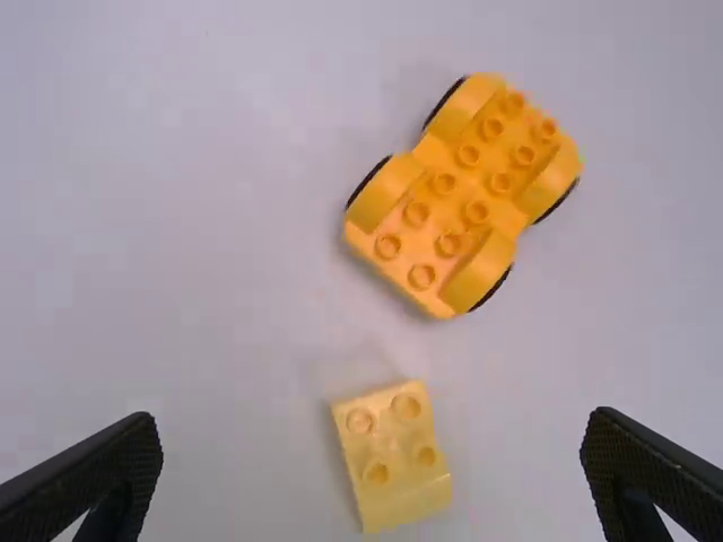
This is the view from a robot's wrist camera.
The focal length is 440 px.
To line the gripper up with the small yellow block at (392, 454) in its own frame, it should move 7 mm right and 45 mm down.
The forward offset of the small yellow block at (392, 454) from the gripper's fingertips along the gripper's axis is 35 mm.
